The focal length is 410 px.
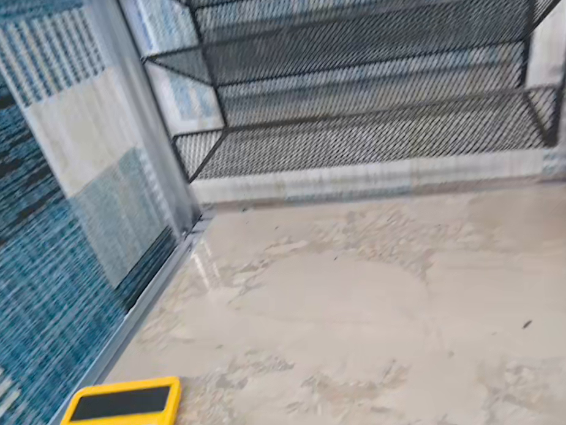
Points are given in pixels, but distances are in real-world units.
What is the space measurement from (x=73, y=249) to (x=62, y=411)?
13.9 cm

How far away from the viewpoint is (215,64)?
1.674 ft

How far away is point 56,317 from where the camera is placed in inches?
14.73

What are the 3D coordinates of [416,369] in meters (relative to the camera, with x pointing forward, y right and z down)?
(0.257, 0.086, 0.096)

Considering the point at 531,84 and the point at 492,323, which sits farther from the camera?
the point at 531,84

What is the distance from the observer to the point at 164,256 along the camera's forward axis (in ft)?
1.71

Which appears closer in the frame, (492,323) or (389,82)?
(492,323)

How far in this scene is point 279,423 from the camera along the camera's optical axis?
0.810 ft

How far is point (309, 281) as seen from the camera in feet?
1.17

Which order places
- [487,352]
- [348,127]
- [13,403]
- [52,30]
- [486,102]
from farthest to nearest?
[348,127]
[486,102]
[52,30]
[13,403]
[487,352]

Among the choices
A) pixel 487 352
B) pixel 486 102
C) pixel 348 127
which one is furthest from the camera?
pixel 348 127

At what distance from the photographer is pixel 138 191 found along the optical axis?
1.591 feet

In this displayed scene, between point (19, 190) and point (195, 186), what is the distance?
0.23 metres

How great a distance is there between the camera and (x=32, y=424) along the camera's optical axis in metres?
0.34

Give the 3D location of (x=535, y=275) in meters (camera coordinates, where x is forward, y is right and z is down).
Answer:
(0.300, 0.188, 0.045)

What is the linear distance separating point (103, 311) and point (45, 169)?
143mm

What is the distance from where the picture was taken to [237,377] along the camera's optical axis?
11.17 inches

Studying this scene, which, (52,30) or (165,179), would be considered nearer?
(52,30)

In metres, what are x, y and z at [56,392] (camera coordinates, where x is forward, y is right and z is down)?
(0.365, -0.208, 0.156)

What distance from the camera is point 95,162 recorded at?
432 millimetres

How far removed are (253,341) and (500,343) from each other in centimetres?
17.3

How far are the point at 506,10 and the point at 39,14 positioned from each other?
42.2cm

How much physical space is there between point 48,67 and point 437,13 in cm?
36.9
